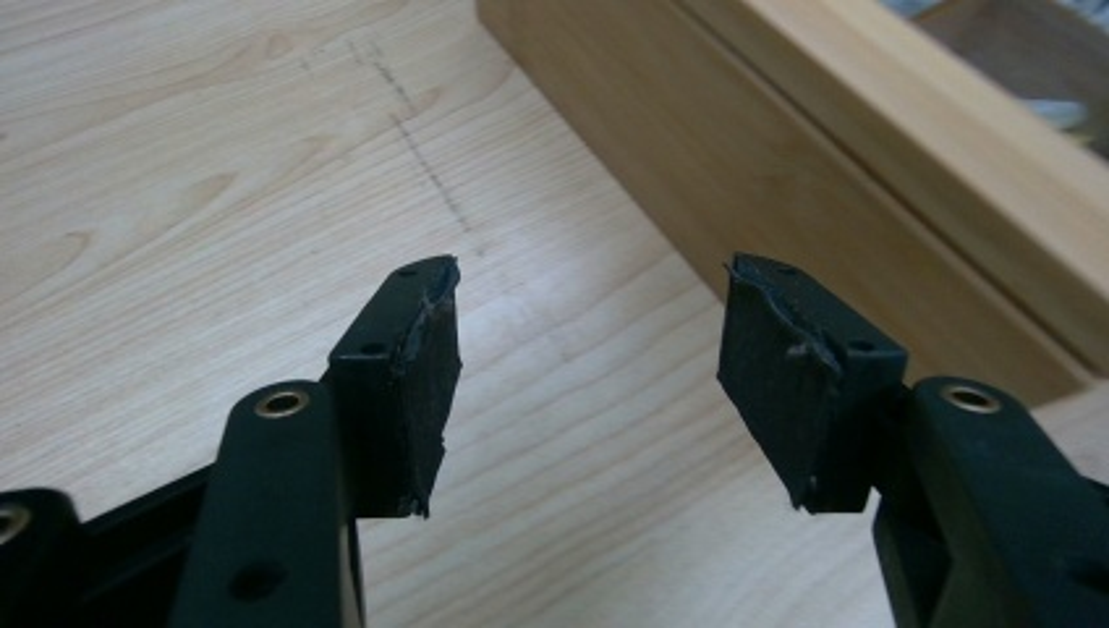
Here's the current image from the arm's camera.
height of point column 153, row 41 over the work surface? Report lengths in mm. Its height is 0 millimeters.
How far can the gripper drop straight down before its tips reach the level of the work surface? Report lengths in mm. I'd estimate 61 millimeters.
